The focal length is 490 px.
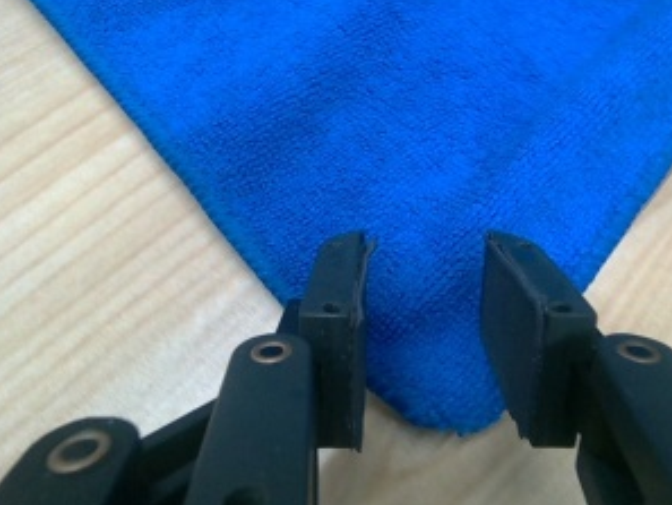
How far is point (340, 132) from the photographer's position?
121mm

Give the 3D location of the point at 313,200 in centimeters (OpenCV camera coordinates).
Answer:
(-0.5, -1.2, 11.0)

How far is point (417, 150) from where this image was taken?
0.380ft

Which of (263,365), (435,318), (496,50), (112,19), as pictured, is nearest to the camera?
(263,365)

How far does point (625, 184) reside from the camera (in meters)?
0.103

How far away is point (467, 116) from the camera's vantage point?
120 millimetres

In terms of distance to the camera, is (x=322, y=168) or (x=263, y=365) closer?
(x=263, y=365)

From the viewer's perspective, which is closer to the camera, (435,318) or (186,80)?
(435,318)

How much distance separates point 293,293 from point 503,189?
52 millimetres

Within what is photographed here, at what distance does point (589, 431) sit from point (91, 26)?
17.0cm

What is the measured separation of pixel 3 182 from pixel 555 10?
0.531 ft

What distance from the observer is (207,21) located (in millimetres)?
148

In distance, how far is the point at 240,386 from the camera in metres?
0.063

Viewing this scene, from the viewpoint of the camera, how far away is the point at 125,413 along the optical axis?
11.0 cm

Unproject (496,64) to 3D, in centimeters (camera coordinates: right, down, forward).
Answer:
(4.3, -5.1, 12.9)

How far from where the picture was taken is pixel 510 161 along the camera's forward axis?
110 mm

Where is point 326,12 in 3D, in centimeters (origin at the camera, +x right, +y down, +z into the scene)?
(-0.2, -7.0, 14.2)

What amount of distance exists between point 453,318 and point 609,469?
3.9 centimetres

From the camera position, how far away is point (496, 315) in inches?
3.40

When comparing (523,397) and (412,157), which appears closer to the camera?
(523,397)

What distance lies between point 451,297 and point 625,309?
0.150ft

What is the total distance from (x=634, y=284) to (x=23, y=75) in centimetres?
17.8

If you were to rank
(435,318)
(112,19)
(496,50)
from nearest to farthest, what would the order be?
(435,318) → (496,50) → (112,19)
